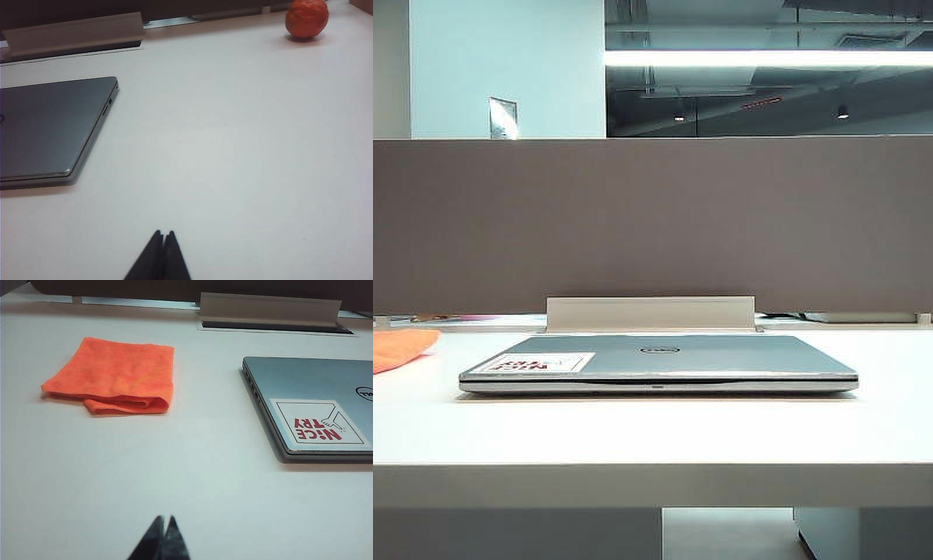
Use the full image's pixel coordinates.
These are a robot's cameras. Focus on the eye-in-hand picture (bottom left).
Tell me whether the jaws would still fall short of the rag seen at (116, 382) once pushed 40 centimetres along their axis. True or false? false
need to line the fingers up with the rag seen at (116, 382), which way, left or right? left
Does the laptop seen at (314, 409) lie left or right of the jaws? right
